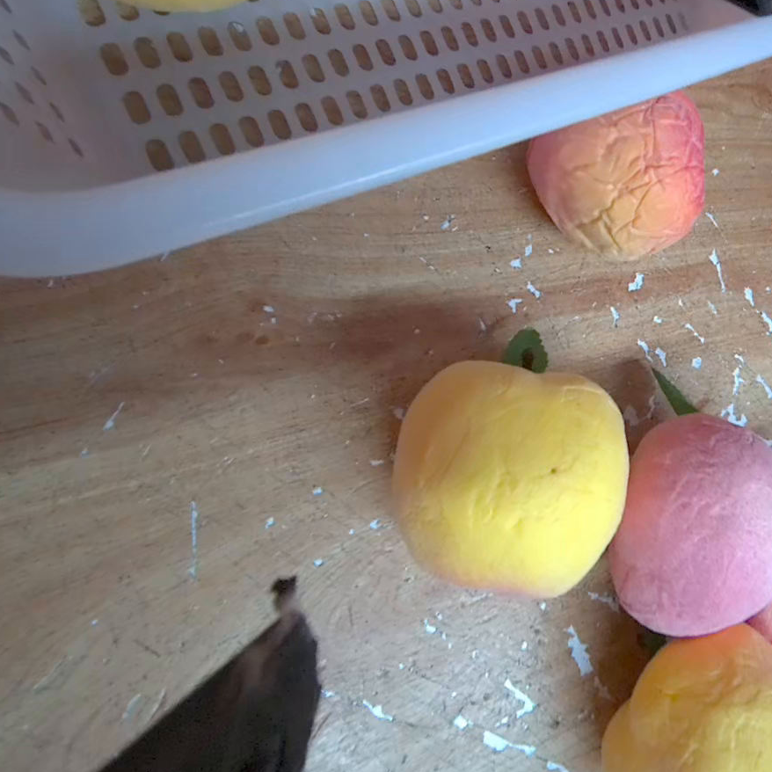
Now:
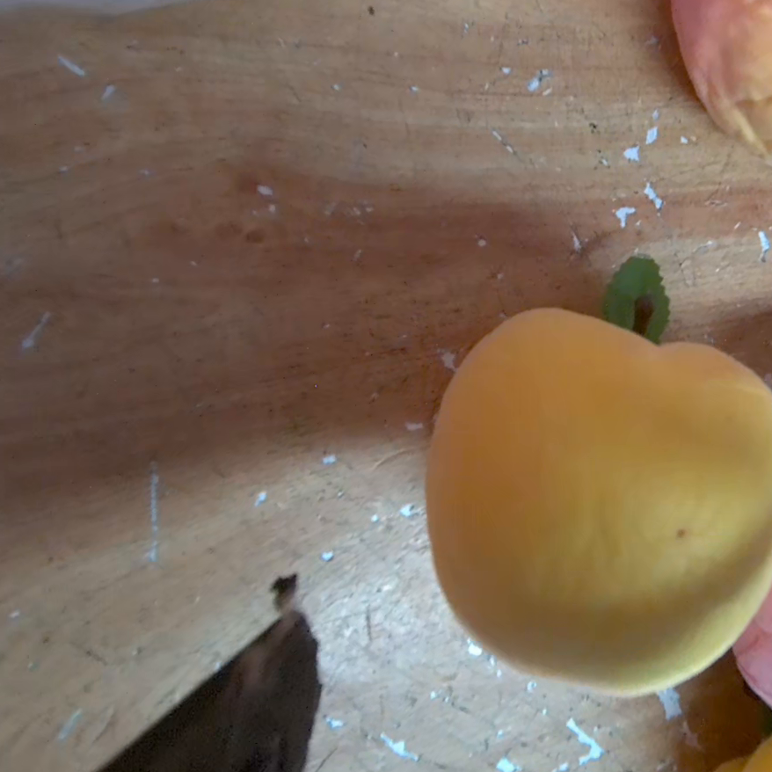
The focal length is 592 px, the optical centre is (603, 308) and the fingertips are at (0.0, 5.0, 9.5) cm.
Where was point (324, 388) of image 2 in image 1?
[312, 439]
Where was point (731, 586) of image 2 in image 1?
[587, 507]
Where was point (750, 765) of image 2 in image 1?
[638, 677]
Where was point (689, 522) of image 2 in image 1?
[558, 465]
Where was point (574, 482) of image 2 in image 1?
[487, 449]
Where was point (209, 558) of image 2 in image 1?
[233, 570]
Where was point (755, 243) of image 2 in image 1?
[609, 315]
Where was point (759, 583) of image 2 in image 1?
[608, 507]
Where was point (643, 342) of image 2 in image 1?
[524, 371]
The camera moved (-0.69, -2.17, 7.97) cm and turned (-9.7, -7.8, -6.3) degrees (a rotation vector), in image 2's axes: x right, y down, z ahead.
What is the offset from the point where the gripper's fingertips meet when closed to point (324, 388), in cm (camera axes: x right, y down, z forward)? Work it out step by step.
Match in image 1: (312, 439)
Lens distortion: small, but non-square pixels can throw off triangulation
Depth ≈ 14.5 cm
Right of the camera ≈ -6.9 cm
Down from the camera ≈ 1.8 cm
From the fingertips = (right, down, depth) − fingertips = (-6.9, 1.8, 14.5) − (0.0, 5.0, 9.5) = (-6.9, -3.2, 5.0) cm
If I closed now, would that point be between the fingertips? no
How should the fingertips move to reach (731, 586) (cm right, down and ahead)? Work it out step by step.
Match in image 1: (587, 507)
Lens distortion: small
With the camera's turn undone = (587, 507) rotated by (9.7, 7.8, 6.3) degrees = (651, 403)
Parallax in y = 403 − 586 = -183 px
Pixels from centre = 403 − 308 = 95 px
Depth = (focal length × move down − pixels from centre × move ahead) / parallax = (592 × (-2.17) − 95 × 7.97) / (-183) = (-1284.64 − 757.15) / (-183) = -2041.79 / (-183) = 11.2 cm
Right of the camera ≈ 2.4 cm
Down from the camera ≈ 4.9 cm
From the fingertips = (right, down, depth) − fingertips = (2.4, 4.9, 11.2) − (0.0, 5.0, 9.5) = (2.4, -0.1, 1.7) cm
If I closed now, would that point be between the fingertips? maybe
